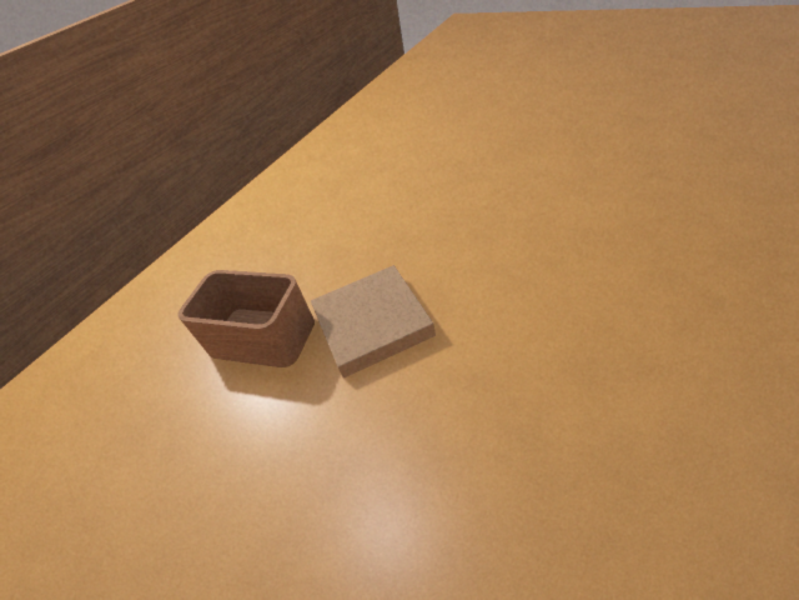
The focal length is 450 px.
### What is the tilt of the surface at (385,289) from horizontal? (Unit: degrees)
0

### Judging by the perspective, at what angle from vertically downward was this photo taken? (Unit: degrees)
44

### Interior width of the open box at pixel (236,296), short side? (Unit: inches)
3.0

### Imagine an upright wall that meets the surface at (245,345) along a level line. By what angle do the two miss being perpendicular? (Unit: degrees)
90

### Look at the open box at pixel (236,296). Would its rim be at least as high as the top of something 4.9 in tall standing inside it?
No

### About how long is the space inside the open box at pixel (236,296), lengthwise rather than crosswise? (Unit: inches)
4.8

